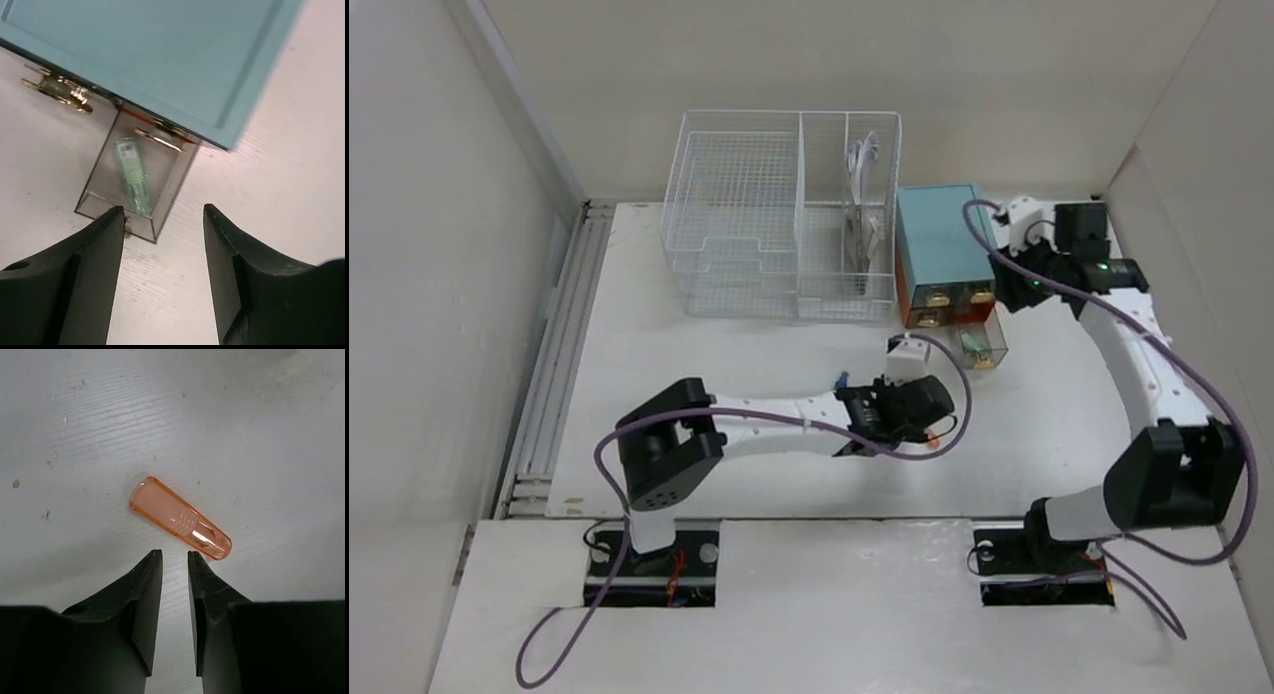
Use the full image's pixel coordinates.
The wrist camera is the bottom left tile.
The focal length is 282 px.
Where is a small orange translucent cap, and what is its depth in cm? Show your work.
Position in the image: (180, 518)
Edge pixels: (135, 488), (230, 552)
Apparent span = sqrt((230 - 135)^2 + (552 - 488)^2) = 115 px
True span ≈ 8.6 cm
Distance = focal length * true span / apparent span = 282 * 8.6 / 115 = 21.1 cm
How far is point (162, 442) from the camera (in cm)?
20.2
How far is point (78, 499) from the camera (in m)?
0.19
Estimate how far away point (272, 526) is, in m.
0.23
